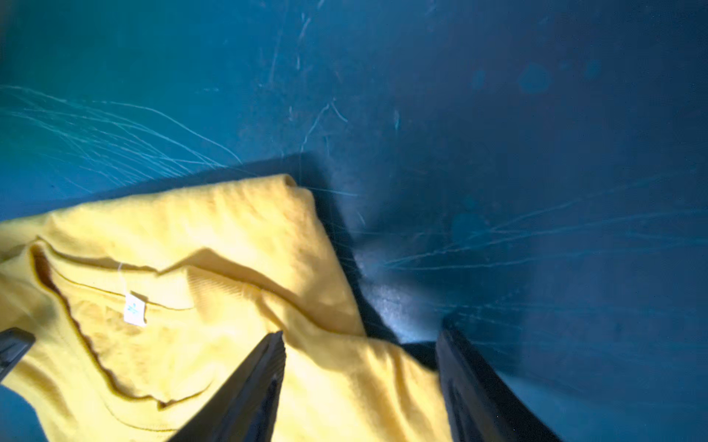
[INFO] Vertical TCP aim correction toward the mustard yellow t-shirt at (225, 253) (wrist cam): up
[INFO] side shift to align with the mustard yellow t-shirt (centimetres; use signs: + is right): -6
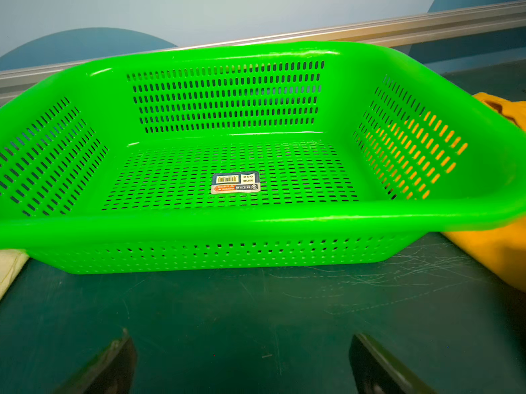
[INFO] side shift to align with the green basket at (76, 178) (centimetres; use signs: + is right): -17
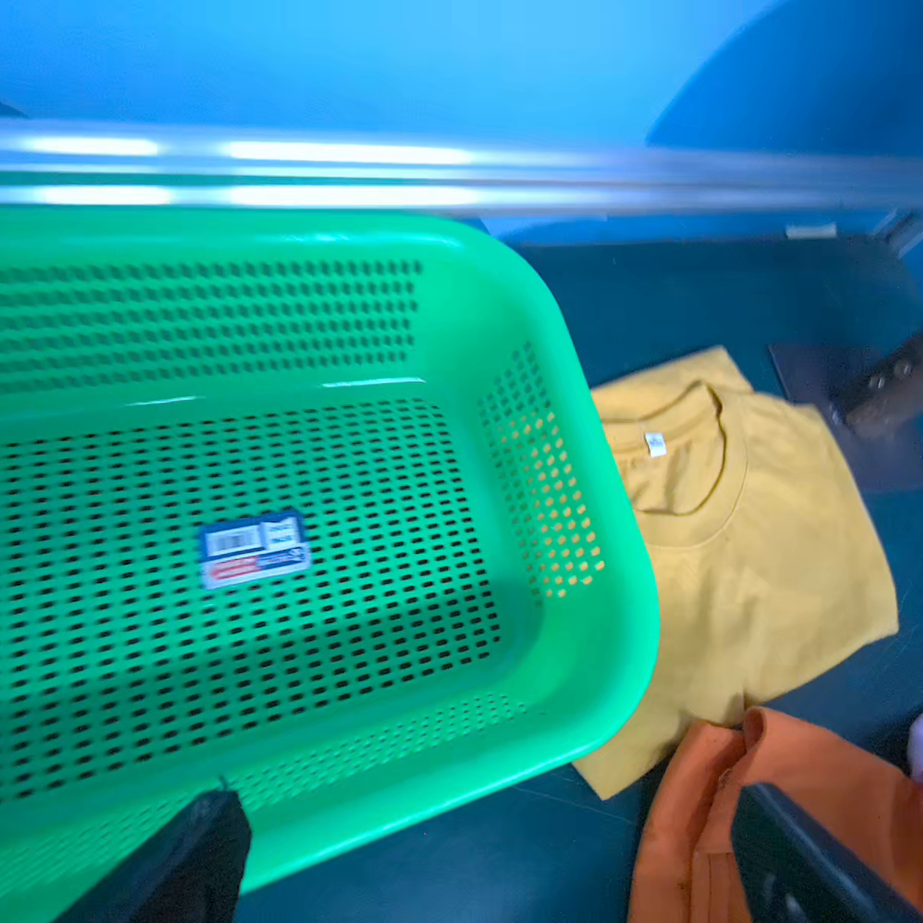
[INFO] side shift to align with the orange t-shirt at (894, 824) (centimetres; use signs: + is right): 24
